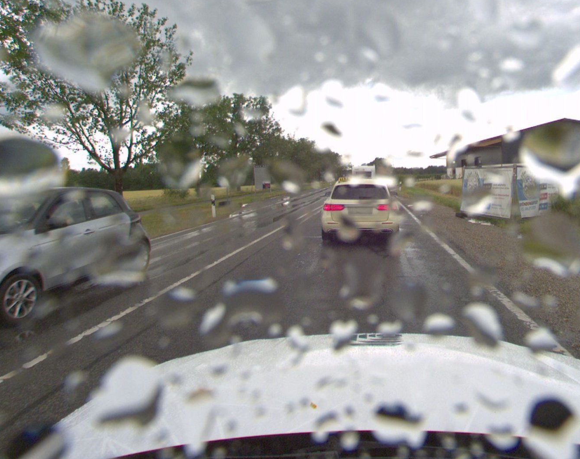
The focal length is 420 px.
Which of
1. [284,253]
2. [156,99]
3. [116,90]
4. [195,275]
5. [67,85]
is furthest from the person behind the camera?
[156,99]

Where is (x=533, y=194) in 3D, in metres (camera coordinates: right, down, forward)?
(8.22, -1.09, 13.11)

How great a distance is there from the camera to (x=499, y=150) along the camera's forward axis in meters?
71.4

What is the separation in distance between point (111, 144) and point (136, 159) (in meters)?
1.75

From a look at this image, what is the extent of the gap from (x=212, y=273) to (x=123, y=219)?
167 cm

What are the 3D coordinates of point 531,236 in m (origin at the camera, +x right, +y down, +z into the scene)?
(6.34, 0.21, 10.32)

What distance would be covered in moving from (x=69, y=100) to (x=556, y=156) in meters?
72.4

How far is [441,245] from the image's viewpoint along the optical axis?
8.55 metres

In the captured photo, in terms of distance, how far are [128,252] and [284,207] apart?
16050mm

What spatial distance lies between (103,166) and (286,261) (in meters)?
26.3

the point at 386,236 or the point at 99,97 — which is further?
the point at 99,97

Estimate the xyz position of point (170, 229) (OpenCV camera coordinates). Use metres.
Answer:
(-4.00, -0.10, 15.77)

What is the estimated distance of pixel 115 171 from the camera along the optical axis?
3109cm

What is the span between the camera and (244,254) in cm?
883

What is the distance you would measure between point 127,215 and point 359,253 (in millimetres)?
4186

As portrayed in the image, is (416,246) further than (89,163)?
No

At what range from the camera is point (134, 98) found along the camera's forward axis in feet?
91.1

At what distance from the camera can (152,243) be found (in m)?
8.30

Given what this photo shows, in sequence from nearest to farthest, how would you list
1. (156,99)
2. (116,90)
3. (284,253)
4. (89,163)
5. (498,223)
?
(284,253)
(498,223)
(116,90)
(89,163)
(156,99)

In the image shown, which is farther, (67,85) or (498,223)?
(67,85)

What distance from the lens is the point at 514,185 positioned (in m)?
12.6

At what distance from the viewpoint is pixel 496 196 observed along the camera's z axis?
1366 cm

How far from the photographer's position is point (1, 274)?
5.84 metres
